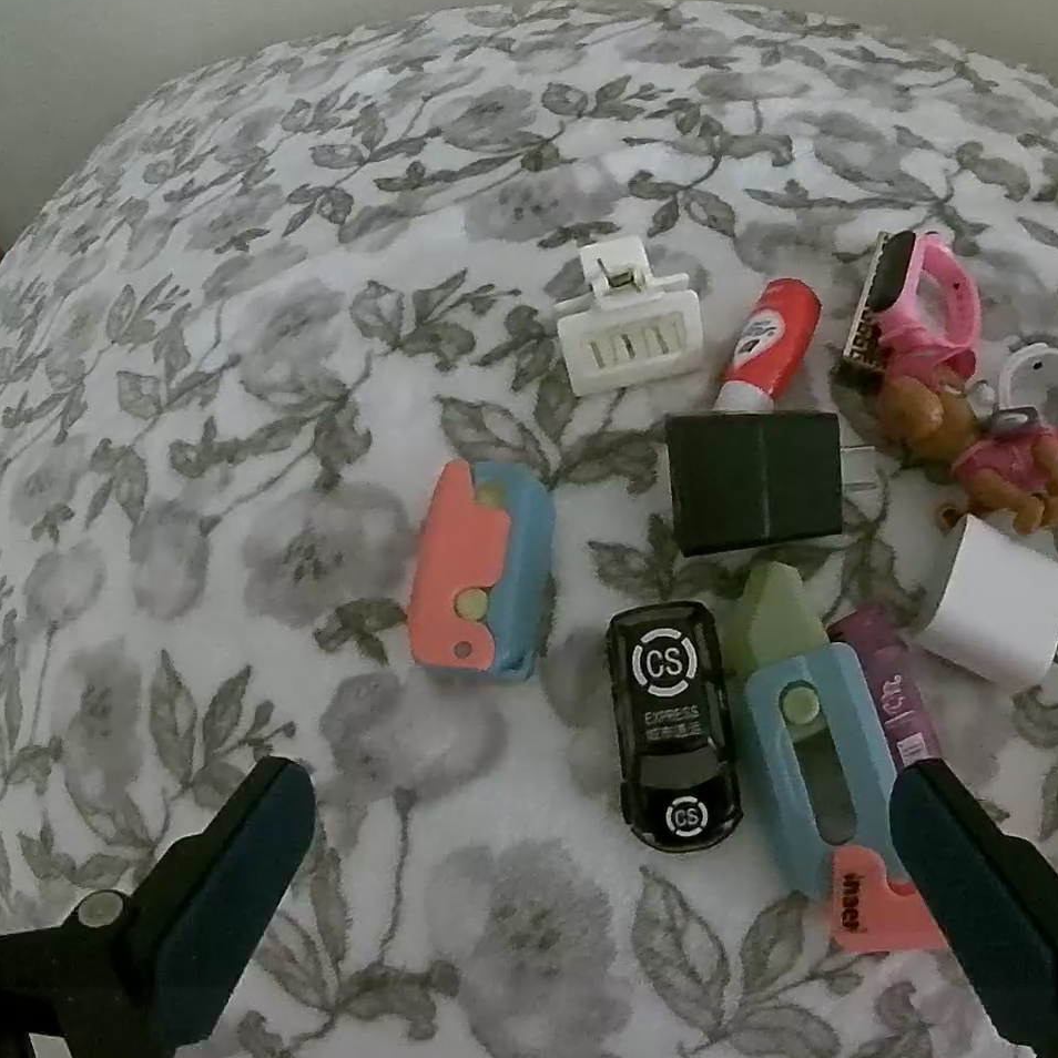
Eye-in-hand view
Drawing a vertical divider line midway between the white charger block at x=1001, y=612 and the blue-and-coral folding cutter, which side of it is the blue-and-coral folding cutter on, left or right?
Left
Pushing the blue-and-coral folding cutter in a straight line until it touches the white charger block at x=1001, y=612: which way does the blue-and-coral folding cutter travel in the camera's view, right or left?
Right
